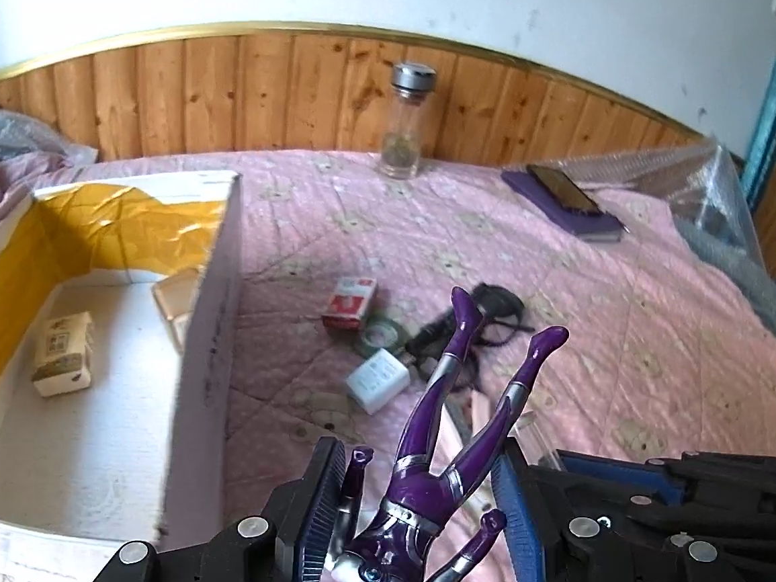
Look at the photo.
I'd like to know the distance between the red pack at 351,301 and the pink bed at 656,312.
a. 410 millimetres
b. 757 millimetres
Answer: a. 410 millimetres
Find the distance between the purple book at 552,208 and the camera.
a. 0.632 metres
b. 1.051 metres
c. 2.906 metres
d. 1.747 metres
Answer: a. 0.632 metres
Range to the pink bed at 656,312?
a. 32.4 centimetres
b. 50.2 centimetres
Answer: b. 50.2 centimetres
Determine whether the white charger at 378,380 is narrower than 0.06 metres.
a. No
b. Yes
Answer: b. Yes
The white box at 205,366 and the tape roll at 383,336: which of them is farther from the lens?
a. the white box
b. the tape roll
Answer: b. the tape roll
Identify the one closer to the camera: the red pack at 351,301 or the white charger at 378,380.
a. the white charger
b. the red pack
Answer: a. the white charger
